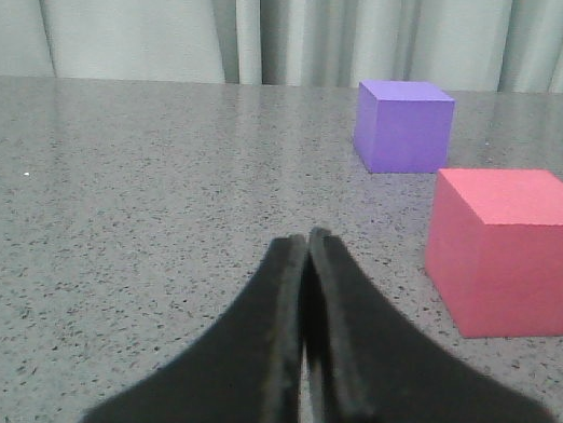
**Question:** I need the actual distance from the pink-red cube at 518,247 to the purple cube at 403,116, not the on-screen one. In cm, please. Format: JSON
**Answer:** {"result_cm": 18.5}

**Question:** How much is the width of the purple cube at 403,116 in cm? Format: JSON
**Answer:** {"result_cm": 7.8}

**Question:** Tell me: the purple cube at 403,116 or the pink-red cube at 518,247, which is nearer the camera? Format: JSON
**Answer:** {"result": "pink-red cube"}

